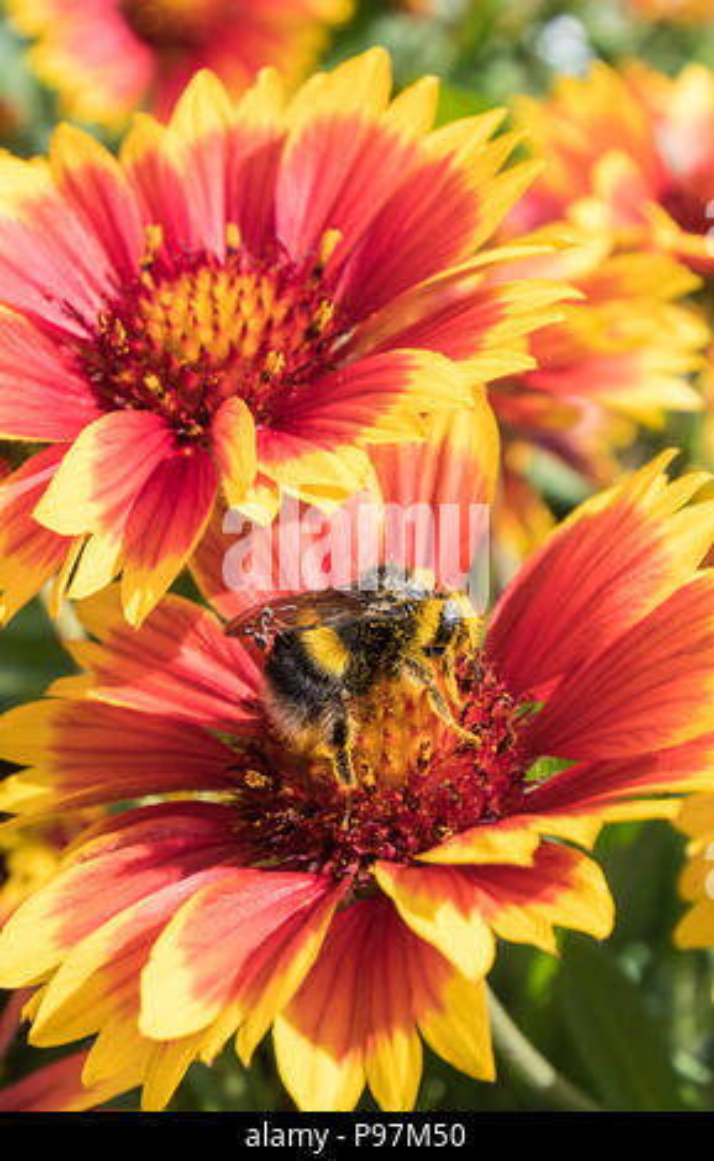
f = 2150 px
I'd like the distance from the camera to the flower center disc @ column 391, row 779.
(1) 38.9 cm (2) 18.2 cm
2
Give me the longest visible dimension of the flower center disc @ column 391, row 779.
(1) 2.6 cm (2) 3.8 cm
1
